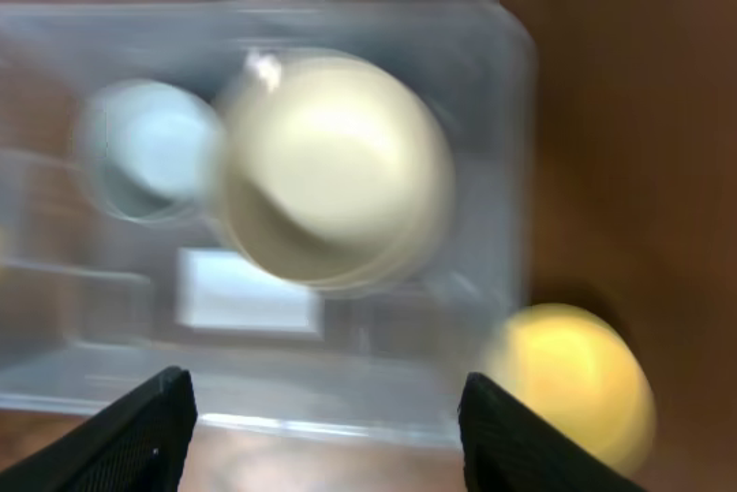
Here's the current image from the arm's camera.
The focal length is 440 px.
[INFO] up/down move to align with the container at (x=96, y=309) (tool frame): 0.163 m down
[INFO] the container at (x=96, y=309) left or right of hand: left
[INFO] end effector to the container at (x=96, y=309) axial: 0.288 m
